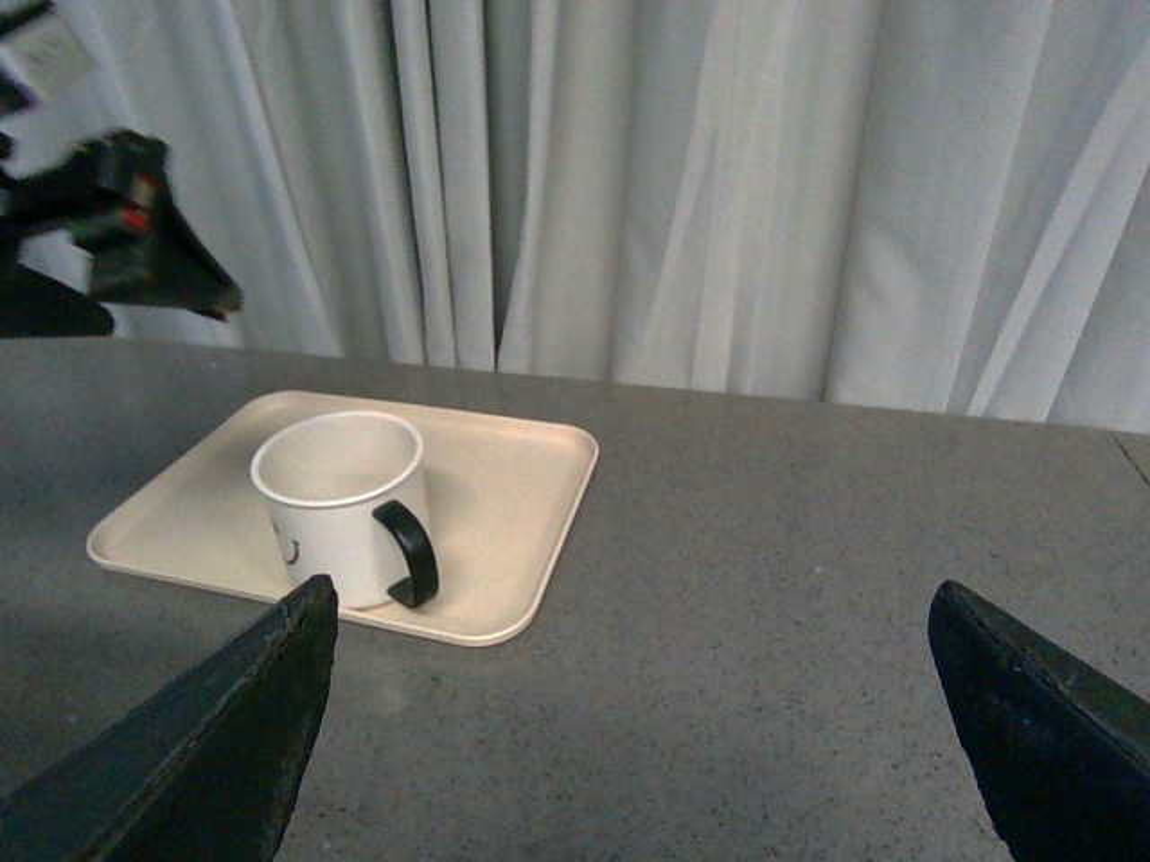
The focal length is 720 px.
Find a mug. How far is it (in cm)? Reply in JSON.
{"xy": [336, 476], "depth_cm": 45.1}
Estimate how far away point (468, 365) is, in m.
0.682
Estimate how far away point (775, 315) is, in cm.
59.2
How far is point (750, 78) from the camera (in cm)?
47.5
